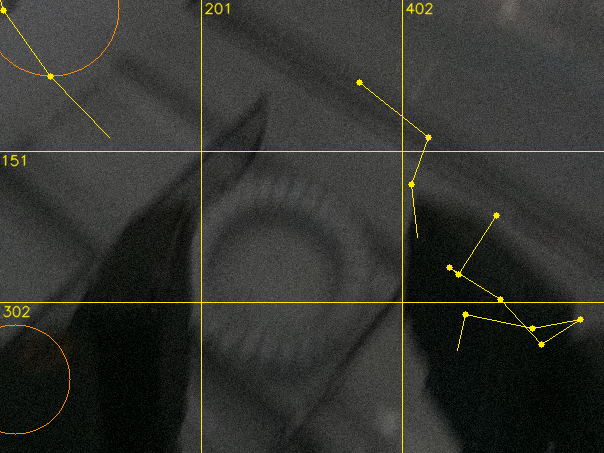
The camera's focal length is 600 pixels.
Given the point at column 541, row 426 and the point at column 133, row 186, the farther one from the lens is the point at column 133, row 186.
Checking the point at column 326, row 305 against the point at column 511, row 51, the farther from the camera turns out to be the point at column 511, row 51.
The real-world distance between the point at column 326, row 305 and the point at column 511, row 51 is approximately 4 in.
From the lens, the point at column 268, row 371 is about 6 in away.
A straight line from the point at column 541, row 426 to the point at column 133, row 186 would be 5 in long.
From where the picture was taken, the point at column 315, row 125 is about 7 in away.
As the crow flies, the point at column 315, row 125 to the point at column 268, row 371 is 3 in.
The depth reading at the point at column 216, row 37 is 6 in.
